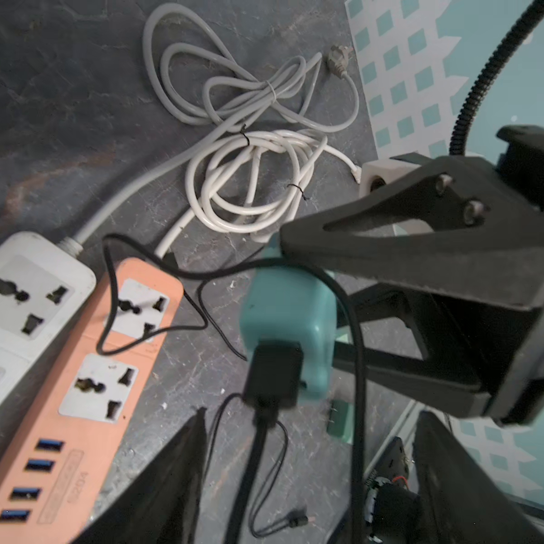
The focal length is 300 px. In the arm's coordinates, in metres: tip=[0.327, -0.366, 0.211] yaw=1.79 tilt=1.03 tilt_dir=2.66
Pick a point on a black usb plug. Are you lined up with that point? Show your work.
Black usb plug: pixel (272, 377)
Going straight down, the gripper lands at: (129, 388)
Gap right in the image ≈ -0.023 m (as if seen from straight overhead; perspective puts the point's pixel right of the landing spot)
Gap up in the image ≈ 0.018 m
Image right, in the arm's axes = (cos(yaw), sin(yaw)) = (cos(1.79), sin(1.79)) = (-0.217, 0.976)
Image up, in the arm's axes = (-sin(yaw), cos(yaw)) = (-0.976, -0.217)
Move = gap right · image right + gap up · image up = -0.023 · (-0.217, 0.976) + 0.018 · (-0.976, -0.217) = (-0.013, -0.026) m
Target = tip + move = (0.327, -0.366) + (-0.013, -0.026) = (0.314, -0.392) m
Distance to move = √((-0.013)² + (-0.026)²) = 0.029 m
Lined up (within 0.02 m)? 0.029 ≥ 0.02, so no
